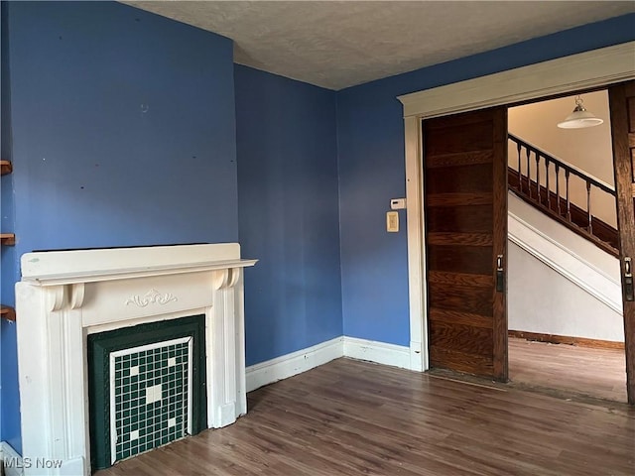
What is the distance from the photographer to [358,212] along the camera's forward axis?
4.46 m

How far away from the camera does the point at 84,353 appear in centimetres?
244

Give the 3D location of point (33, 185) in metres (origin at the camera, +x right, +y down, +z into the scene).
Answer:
(-1.39, -0.25, 2.33)

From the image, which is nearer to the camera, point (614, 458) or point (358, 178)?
point (614, 458)

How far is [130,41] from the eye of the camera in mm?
2701

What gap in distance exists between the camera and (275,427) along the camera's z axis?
3029mm

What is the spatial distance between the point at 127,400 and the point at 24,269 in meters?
0.88

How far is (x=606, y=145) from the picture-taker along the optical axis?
18.8 ft

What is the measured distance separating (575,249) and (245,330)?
3.63 meters

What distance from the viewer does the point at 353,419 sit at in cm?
312

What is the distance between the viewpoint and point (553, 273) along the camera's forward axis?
5.14 meters

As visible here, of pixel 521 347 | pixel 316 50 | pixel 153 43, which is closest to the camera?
pixel 153 43

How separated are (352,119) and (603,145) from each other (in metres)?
3.37

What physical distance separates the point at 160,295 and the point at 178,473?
3.12 feet

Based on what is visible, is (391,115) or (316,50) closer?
(316,50)

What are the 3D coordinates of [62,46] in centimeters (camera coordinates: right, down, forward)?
(-130, -98, 243)

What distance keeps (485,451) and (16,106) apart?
9.88 feet

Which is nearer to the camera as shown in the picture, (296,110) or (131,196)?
(131,196)

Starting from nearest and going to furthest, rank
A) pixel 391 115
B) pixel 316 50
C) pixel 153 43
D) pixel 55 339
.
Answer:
1. pixel 55 339
2. pixel 153 43
3. pixel 316 50
4. pixel 391 115

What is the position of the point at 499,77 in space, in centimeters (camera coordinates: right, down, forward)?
(134, -118, 351)

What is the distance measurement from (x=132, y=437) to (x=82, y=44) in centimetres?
214

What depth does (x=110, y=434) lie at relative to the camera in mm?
2562

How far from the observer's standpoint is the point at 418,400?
3443 millimetres
